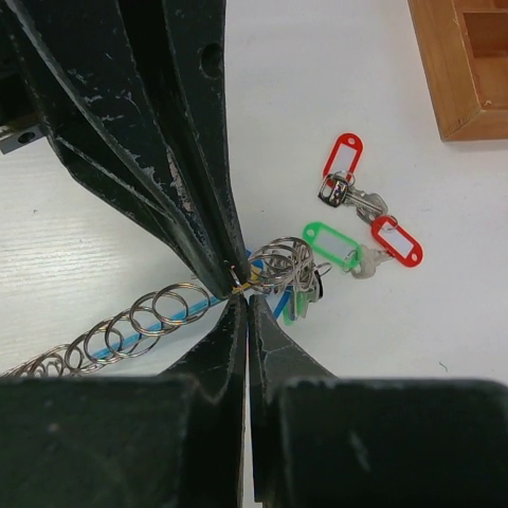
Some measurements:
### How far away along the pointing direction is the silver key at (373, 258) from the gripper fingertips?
11.5 cm.

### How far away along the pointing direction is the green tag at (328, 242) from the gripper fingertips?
12.2 cm.

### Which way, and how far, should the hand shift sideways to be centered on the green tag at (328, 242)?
Right: 5.9 cm.

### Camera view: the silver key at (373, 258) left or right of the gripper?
Right.

